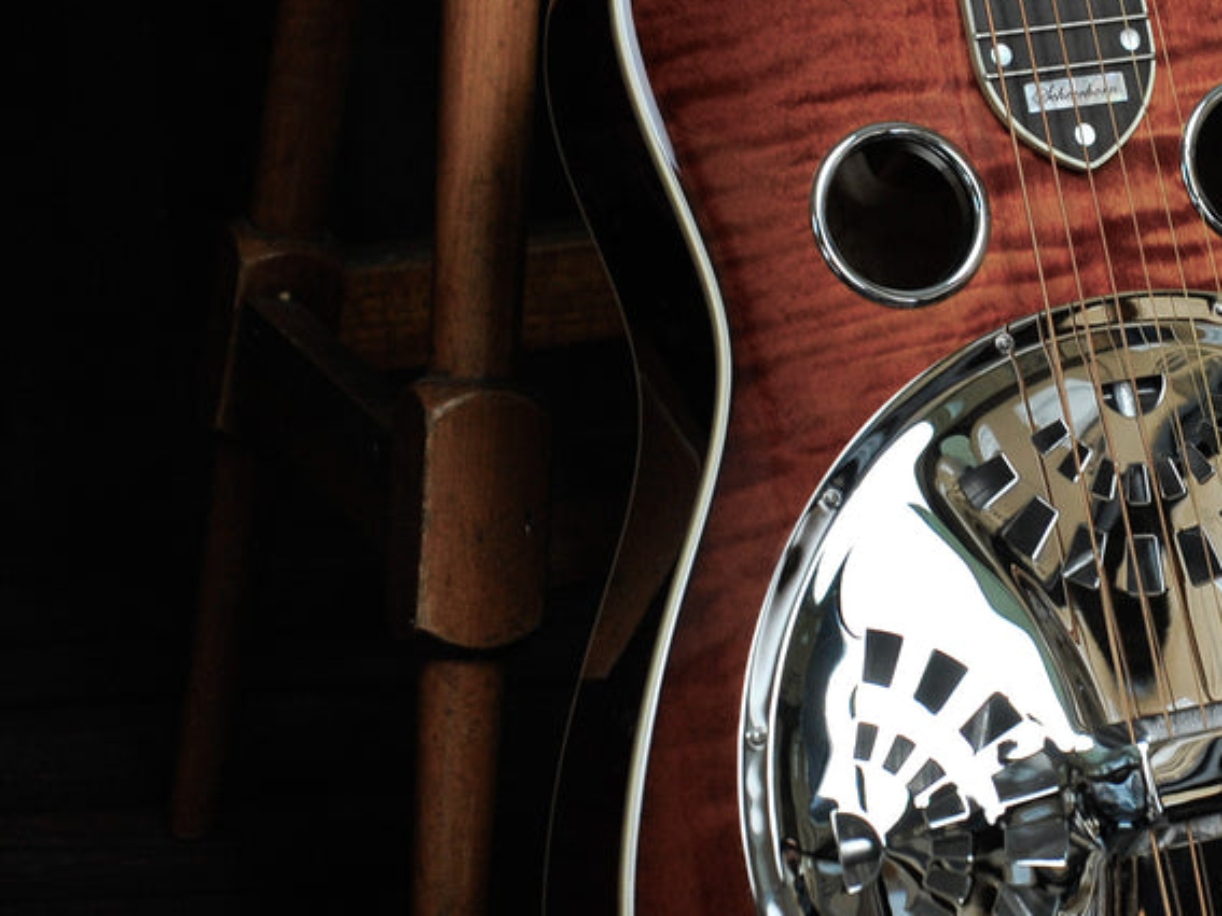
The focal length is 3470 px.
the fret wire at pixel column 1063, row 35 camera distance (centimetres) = 106.8
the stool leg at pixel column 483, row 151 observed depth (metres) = 1.125
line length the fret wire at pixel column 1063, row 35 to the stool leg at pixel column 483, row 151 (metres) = 0.199
